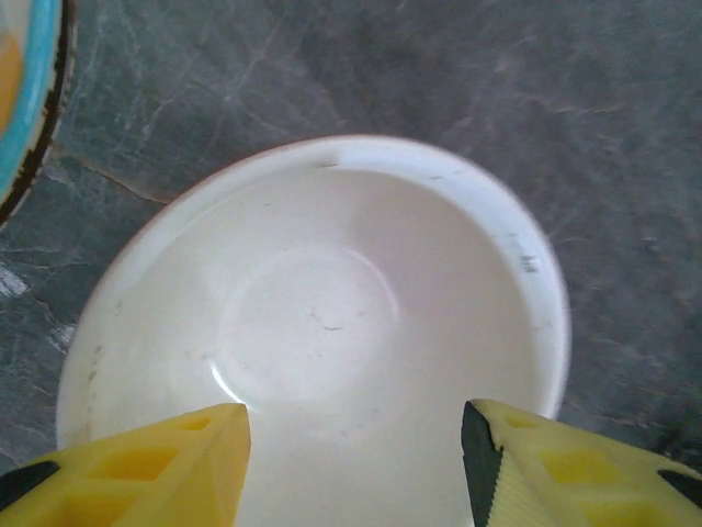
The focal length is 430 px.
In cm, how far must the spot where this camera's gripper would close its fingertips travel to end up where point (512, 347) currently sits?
5.7

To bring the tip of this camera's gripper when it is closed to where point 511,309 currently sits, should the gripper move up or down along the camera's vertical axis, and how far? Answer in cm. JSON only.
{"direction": "up", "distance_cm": 2.2}

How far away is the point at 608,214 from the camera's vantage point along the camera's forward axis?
0.181m

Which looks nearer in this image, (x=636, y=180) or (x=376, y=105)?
(x=376, y=105)

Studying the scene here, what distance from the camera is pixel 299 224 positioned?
130mm

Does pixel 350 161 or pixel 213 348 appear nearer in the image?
pixel 350 161

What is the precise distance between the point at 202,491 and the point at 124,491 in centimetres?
1.6

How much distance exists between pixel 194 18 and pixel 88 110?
1.49 inches

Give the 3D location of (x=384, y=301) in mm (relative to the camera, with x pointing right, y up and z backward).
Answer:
(13, -12, -146)

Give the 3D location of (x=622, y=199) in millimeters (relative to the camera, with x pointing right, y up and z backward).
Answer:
(117, 28, -182)

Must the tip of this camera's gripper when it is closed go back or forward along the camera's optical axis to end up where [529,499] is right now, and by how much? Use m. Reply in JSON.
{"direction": "back", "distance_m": 0.033}

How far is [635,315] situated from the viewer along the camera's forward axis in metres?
0.202

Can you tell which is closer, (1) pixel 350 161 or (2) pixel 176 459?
(2) pixel 176 459

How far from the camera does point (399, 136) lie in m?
0.144

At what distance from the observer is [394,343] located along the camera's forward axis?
0.150m

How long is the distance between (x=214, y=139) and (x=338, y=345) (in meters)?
0.076

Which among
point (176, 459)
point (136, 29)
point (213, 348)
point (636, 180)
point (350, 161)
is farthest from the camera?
point (636, 180)

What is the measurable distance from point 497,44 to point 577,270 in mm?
98

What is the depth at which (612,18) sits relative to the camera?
158 mm

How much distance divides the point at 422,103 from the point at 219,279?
8.7 centimetres

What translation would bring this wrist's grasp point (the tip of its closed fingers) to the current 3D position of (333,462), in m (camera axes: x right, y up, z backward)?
(-0.005, -0.035, -0.057)

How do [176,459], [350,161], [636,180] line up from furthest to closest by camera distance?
1. [636,180]
2. [350,161]
3. [176,459]

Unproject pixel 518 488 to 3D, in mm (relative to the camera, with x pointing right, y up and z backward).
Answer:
(26, -33, -64)

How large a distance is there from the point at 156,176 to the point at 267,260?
1.57 inches

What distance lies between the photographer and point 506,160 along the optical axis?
15.9 centimetres

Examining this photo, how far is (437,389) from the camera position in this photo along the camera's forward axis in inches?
5.67

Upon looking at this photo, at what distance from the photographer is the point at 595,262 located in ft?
0.608
